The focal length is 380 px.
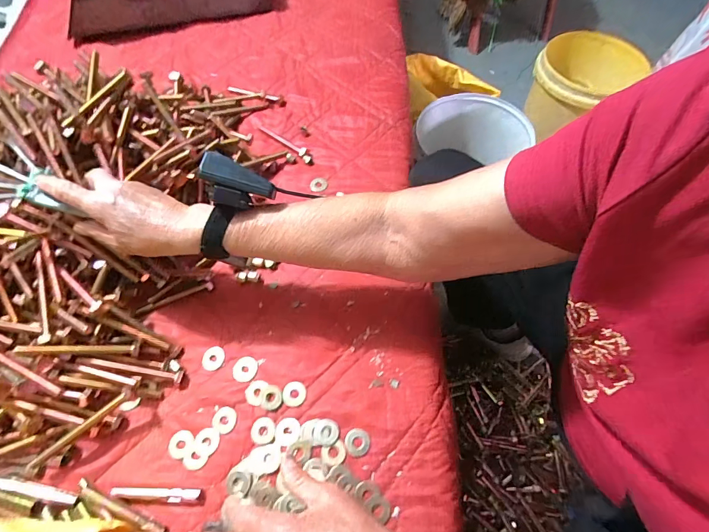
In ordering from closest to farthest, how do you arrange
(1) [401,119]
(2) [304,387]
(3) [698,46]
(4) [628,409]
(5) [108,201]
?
(4) [628,409] < (5) [108,201] < (2) [304,387] < (1) [401,119] < (3) [698,46]

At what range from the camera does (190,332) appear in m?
0.45

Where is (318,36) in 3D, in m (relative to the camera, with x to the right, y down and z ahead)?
(-0.070, -0.447, 0.739)

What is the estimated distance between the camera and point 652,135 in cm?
19.4

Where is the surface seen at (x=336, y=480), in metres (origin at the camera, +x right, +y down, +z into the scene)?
(-0.018, 0.209, 0.369)

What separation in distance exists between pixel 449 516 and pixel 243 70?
0.73m

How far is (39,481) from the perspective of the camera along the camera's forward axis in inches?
14.41

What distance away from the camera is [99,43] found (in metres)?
0.71

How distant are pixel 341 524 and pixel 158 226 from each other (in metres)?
0.30

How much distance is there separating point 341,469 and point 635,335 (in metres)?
0.28

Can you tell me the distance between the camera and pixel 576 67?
1161 millimetres

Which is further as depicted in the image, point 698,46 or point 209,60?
point 698,46

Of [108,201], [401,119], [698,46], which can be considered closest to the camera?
[108,201]

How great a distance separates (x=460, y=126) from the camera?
983 mm

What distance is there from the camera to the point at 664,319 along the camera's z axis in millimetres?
240

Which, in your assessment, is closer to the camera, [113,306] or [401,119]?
[113,306]

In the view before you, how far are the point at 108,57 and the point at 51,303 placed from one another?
1.675 feet

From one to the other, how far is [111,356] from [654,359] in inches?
19.18

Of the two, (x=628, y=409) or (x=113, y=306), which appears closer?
(x=628, y=409)

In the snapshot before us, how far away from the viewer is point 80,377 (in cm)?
39.3

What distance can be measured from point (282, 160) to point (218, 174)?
23.1 centimetres

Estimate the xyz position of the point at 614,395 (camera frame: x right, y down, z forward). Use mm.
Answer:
(202, 101, 295)

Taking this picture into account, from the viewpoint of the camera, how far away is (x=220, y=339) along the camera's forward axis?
442mm
